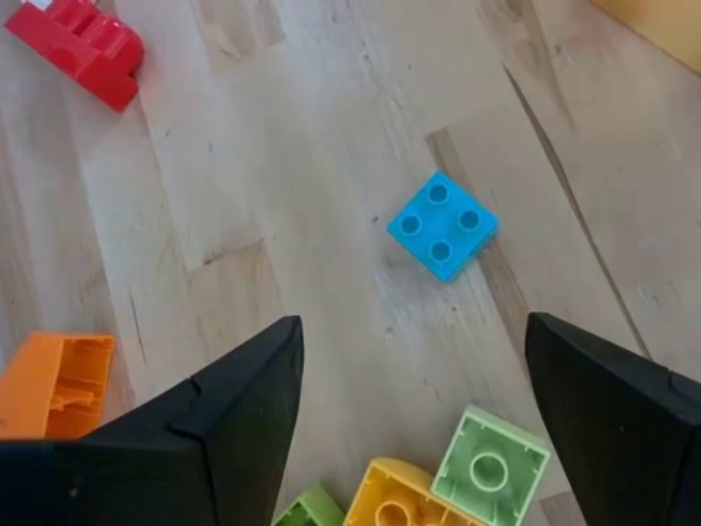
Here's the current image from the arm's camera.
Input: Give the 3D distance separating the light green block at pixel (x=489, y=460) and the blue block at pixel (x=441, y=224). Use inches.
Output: Around 3.5 inches.
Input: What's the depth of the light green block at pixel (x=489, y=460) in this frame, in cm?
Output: That's 16.7 centimeters.
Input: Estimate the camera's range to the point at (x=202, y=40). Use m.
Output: The depth is 0.258 meters.
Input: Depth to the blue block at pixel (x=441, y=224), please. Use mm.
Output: I'd say 182 millimeters.
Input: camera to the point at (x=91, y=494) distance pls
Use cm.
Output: Roughly 4.0 centimeters.
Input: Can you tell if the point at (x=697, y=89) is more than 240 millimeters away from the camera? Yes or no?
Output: No
